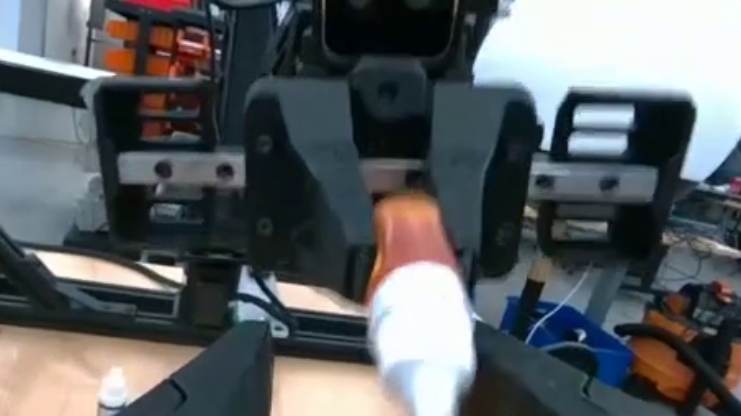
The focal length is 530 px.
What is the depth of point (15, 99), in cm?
372.9
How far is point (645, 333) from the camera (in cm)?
250.9
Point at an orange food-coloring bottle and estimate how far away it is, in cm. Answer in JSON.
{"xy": [421, 312], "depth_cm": 8.2}
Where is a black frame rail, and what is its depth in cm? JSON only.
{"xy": [13, 295], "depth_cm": 48.7}
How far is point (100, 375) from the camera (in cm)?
43.0
